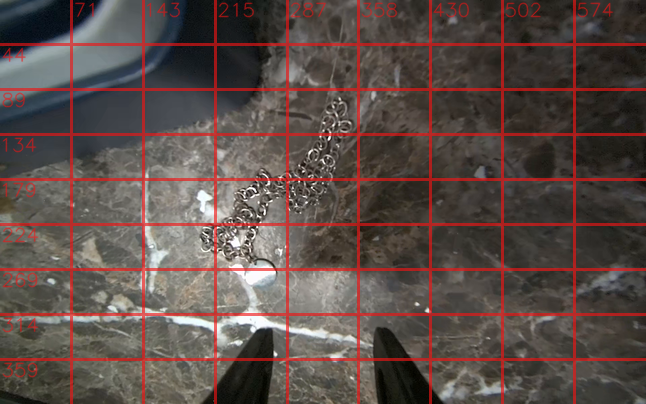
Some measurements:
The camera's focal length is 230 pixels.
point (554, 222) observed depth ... 121mm
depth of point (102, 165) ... 123mm
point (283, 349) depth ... 146mm
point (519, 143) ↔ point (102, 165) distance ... 219mm
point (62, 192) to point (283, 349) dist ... 154mm
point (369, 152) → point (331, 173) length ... 22mm
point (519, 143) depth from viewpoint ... 113mm
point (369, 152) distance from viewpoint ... 117mm
